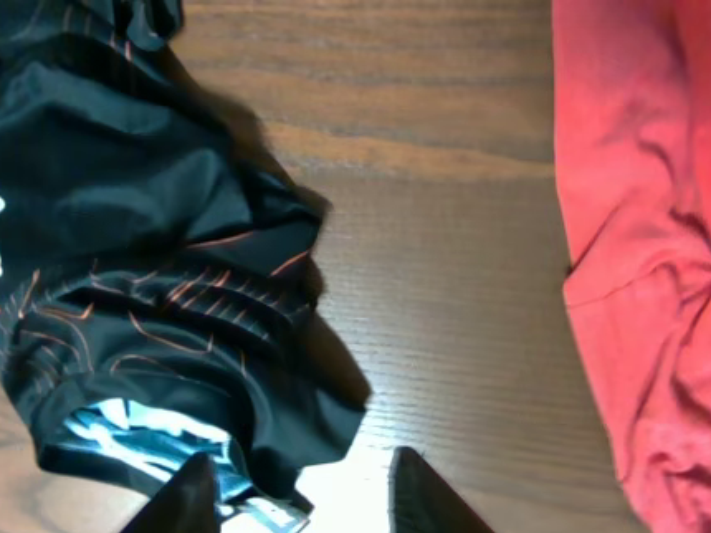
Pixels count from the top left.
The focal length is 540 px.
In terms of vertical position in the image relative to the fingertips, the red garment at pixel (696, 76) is further up.
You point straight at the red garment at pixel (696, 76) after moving 0.170 meters to the right and 0.062 meters up.
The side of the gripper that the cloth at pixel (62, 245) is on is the left.
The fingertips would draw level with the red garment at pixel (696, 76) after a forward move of 0.178 meters.
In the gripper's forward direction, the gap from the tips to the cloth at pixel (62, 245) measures 0.170 meters.
